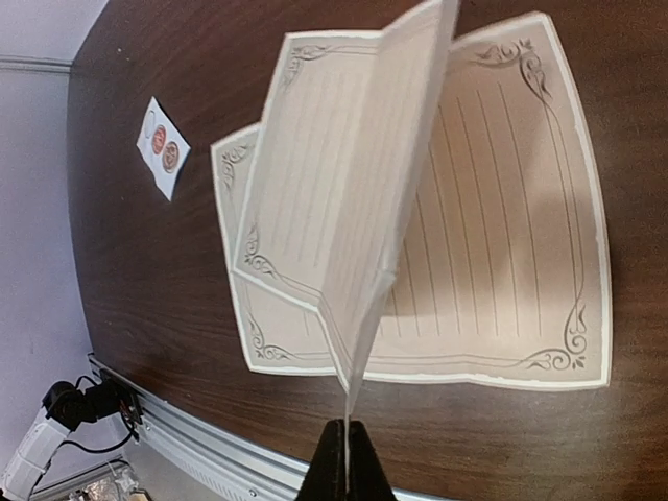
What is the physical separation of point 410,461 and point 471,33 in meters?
0.271

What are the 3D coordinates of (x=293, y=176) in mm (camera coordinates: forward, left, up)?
(221, 29, 45)

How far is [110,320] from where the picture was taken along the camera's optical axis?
0.517 m

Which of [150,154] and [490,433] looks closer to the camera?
[490,433]

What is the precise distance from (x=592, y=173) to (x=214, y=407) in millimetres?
390

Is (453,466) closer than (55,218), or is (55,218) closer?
(453,466)

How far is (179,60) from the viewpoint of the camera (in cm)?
31.3

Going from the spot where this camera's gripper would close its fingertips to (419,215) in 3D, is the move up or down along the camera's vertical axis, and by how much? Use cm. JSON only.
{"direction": "up", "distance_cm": 7.2}

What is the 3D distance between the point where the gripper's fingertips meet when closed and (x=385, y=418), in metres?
0.146

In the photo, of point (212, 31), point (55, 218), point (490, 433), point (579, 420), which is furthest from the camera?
point (55, 218)

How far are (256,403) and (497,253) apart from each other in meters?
0.247

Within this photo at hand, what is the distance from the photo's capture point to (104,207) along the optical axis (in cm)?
46.6

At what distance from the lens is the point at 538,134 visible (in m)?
0.146

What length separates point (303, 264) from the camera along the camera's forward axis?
0.220 metres

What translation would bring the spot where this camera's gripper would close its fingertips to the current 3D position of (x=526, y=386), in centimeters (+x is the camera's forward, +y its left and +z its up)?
(7.0, -9.9, -2.0)

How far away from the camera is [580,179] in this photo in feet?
0.442

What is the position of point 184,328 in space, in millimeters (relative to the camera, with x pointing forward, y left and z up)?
(353, 168, -87)

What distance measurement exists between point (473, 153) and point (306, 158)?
10.2cm

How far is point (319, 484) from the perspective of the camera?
61 millimetres

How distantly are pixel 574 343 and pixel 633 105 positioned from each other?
12.0 centimetres

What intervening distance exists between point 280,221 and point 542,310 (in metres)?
0.164

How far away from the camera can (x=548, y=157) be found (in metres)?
0.144

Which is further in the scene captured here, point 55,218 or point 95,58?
point 55,218

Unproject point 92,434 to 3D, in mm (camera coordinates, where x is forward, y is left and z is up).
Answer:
(634, 601, -454)

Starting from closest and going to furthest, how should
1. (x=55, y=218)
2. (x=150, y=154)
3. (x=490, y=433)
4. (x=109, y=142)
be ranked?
(x=490, y=433)
(x=150, y=154)
(x=109, y=142)
(x=55, y=218)

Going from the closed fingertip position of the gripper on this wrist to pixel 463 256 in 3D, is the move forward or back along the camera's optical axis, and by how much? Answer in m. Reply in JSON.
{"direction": "forward", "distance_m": 0.087}

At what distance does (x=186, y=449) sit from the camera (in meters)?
0.411
